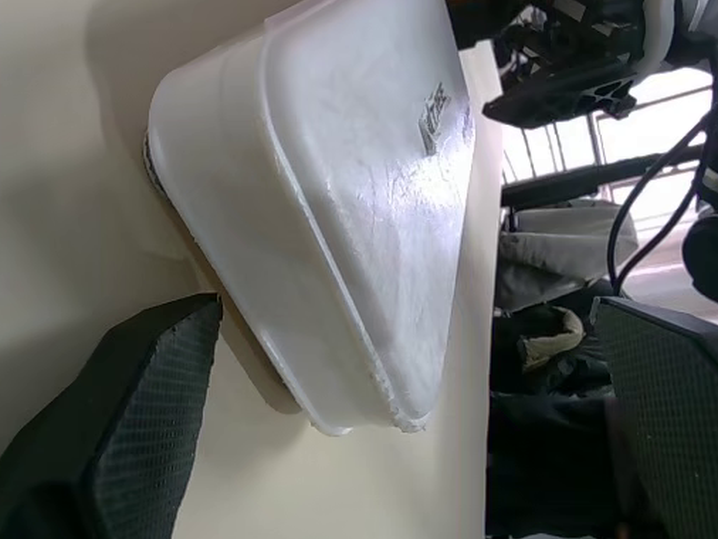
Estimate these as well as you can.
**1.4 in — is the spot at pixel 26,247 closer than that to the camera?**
no

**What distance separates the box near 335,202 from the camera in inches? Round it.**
roughly 3 in

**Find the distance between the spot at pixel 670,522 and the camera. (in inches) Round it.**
roughly 3 in

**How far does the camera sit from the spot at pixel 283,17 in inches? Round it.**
roughly 4 in

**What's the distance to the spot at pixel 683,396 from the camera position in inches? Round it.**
roughly 3 in

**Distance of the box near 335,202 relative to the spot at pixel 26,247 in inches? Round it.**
roughly 2 in

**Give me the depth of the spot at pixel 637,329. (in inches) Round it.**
roughly 3 in

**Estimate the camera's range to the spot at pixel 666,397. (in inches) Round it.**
roughly 3 in

